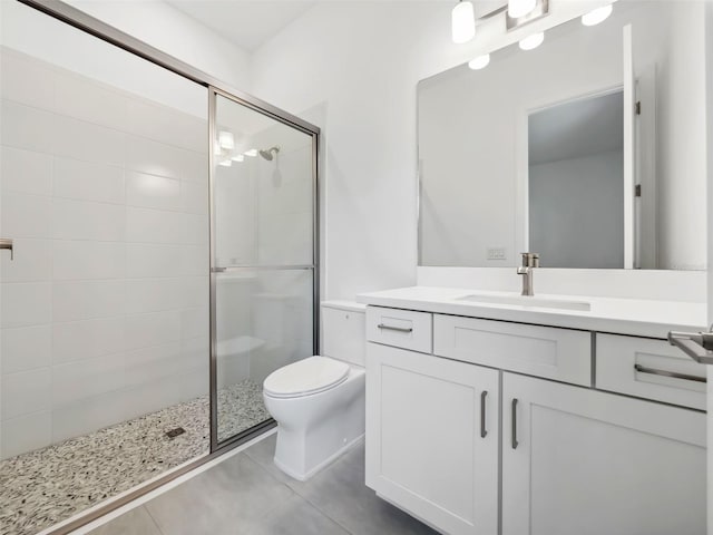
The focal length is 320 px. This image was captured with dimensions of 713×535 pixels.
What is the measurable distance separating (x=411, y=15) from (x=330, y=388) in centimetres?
205

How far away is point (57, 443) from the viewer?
5.90 feet

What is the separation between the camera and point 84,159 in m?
1.88

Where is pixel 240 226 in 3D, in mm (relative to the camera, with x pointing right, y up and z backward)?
(-669, 234, -1857)

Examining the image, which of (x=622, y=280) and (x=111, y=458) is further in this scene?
(x=111, y=458)

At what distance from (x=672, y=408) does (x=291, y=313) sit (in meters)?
1.87

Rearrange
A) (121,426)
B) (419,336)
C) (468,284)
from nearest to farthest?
(419,336)
(468,284)
(121,426)

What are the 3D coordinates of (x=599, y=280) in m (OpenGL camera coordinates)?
(0.97, -0.05, -1.29)

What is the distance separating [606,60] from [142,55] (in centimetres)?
192

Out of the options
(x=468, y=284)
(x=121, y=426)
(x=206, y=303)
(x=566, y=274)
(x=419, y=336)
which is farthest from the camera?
(x=206, y=303)

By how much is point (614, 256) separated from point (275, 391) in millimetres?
1517

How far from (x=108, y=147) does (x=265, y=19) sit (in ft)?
4.86

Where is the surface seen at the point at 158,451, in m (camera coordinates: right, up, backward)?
(-1.06, -0.99, -1.74)

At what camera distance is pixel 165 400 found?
2254 millimetres

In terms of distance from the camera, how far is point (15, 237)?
65.1 inches

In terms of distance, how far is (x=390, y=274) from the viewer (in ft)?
6.28

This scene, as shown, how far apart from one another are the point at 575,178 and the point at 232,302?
180 cm

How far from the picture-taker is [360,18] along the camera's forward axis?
2.04 m

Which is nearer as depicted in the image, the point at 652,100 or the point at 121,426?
the point at 652,100

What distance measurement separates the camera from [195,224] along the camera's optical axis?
2.39 meters

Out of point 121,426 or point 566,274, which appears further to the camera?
point 121,426

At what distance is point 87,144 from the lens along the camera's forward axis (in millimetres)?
1887

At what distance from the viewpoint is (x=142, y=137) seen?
6.95ft
